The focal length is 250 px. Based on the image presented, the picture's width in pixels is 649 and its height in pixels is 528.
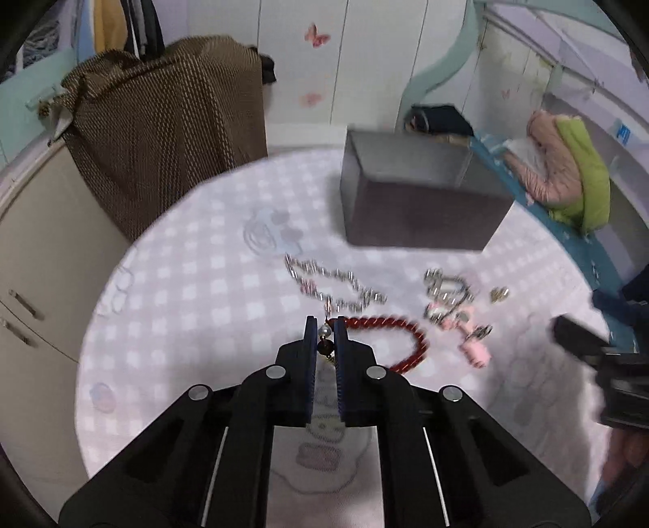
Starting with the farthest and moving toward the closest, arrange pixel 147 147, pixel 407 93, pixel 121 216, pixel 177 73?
pixel 407 93, pixel 121 216, pixel 147 147, pixel 177 73

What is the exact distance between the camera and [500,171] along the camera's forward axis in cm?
100.4

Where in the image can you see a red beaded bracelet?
(400, 337)

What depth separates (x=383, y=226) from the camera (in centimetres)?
18.5

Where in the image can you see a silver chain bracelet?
[333,284]

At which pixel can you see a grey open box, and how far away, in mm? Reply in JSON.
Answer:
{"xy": [422, 199], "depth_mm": 164}

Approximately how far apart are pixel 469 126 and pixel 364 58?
2.057 feet

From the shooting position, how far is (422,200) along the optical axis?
0.537 ft

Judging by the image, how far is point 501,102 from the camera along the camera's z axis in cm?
104.7

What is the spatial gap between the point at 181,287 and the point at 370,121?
134.8 centimetres

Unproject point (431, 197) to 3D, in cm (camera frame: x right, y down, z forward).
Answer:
(7.6, -4.5, 16.2)

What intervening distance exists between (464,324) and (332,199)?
165mm

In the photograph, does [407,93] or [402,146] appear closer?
[402,146]

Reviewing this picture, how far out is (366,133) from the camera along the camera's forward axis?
21.0 cm

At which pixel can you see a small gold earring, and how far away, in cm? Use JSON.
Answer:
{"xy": [500, 293], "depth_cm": 18.2}

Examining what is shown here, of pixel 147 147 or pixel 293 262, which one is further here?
pixel 147 147

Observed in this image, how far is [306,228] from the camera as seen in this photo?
8.30 inches

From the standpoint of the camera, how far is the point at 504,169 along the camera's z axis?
40.94 inches

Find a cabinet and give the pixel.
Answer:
(37,284)

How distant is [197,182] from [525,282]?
0.634 metres

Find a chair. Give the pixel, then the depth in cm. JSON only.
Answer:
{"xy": [162, 134], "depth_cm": 42.6}

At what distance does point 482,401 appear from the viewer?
4.87 inches

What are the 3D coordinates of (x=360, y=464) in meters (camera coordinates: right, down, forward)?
(0.019, 0.111, 0.102)
